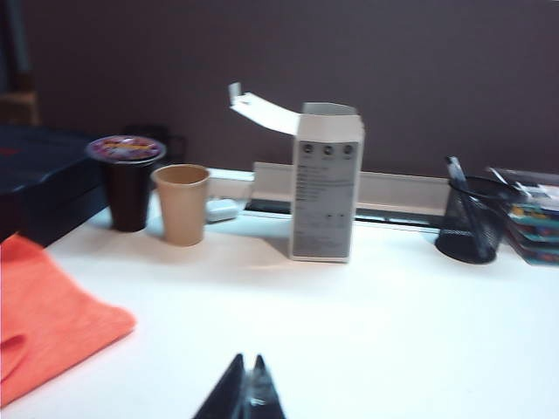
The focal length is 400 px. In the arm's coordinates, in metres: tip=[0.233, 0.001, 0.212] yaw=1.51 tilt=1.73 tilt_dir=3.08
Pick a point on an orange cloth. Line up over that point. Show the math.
Orange cloth: at (47, 319)
Where the gripper would land: below the picture
Offset right in the picture ≈ -0.215 m
Offset up in the picture ≈ 0.243 m
Picture right, in the arm's axes = (cos(yaw), sin(yaw)) = (cos(1.51), sin(1.51)) = (0.061, 0.998)
Picture up, in the arm's axes = (-sin(yaw), cos(yaw)) = (-0.998, 0.061)
Move = offset right × picture right + offset up × picture up = -0.215 × (0.061, 0.998) + 0.243 × (-0.998, 0.061) = (-0.256, -0.200) m
Goal = tip + move = (0.233, 0.001) + (-0.256, -0.200) = (-0.023, -0.199) m
Length of the move = √((-0.256)² + (-0.200)²) = 0.325 m
Lined up to begin with (within 0.02 m)? 0.325 ≥ 0.02, so no
